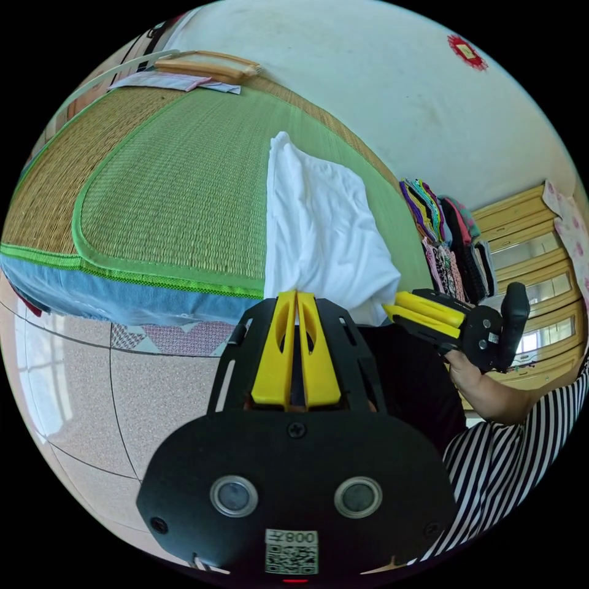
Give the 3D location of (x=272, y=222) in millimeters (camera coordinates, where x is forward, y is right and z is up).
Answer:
(255, -38, 122)

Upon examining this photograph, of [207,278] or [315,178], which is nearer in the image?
[207,278]

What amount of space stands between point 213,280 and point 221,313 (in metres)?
0.061

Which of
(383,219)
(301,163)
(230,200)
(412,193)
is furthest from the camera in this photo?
(412,193)

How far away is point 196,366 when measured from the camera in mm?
683

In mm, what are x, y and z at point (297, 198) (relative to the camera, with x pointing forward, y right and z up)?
(289, 0, 189)

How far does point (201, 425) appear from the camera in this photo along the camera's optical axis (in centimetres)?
4.5

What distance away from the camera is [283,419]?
50 millimetres

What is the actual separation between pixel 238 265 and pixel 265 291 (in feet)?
0.162

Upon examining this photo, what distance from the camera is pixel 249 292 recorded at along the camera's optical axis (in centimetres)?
21.6

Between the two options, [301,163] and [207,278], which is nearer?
[207,278]

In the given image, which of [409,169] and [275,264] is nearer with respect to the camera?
[275,264]

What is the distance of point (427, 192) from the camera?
0.862 meters

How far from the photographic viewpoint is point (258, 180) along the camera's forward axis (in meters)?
0.274

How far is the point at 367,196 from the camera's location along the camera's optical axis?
0.531 metres

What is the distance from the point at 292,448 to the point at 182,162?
361mm

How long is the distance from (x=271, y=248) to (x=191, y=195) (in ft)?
0.482

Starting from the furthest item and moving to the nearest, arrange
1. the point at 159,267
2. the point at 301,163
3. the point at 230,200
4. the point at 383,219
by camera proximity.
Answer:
the point at 383,219 → the point at 301,163 → the point at 230,200 → the point at 159,267

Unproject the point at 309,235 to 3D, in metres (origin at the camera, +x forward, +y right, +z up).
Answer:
(0.265, 0.020, 0.102)

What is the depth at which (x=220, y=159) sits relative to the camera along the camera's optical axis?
234mm

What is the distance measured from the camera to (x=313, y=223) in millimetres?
281

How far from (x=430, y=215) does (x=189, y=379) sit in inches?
66.23

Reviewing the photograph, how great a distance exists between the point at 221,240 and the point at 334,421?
0.231m
